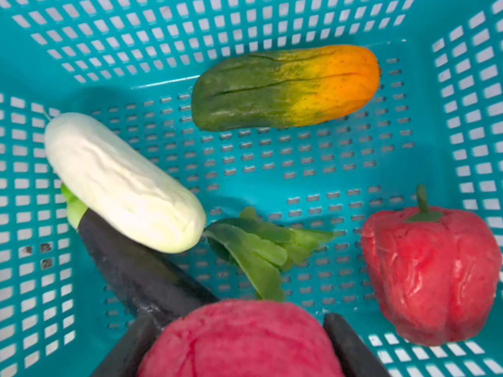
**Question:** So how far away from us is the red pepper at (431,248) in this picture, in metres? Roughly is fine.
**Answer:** Approx. 0.15 m

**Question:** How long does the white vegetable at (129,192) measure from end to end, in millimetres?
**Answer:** Approx. 126 mm

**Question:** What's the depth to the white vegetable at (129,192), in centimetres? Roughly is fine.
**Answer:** Approx. 17 cm

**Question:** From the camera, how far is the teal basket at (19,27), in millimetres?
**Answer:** Approx. 169 mm

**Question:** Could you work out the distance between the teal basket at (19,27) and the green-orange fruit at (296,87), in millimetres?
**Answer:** Approx. 174 mm

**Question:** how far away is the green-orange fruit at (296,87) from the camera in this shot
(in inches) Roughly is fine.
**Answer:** Approx. 7 in

